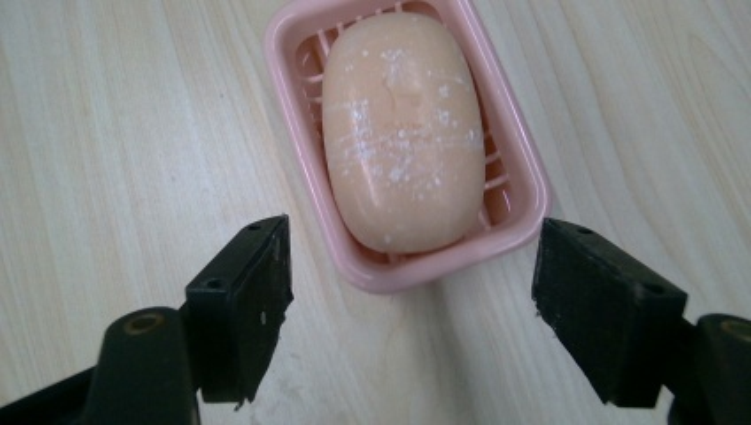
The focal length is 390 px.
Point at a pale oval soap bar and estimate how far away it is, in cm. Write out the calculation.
Pixel: (402, 124)
Edge pixels: (324, 142), (481, 123)
Size in the image = sqrt((481 - 324)^2 + (142 - 123)^2) = 158 px
True size ≈ 5.6 cm
Distance from the camera = focal length * true size / size in the image = 390 * 5.6 / 158 = 13.8 cm
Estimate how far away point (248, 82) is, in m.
0.18
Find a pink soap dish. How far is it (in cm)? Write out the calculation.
Pixel: (310, 22)
Edge pixels: (300, 161), (511, 92)
Size in the image = sqrt((511 - 300)^2 + (161 - 92)^2) = 222 px
True size ≈ 8.3 cm
Distance from the camera = focal length * true size / size in the image = 390 * 8.3 / 222 = 14.6 cm
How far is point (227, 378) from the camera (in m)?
0.06
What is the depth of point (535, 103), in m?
0.18
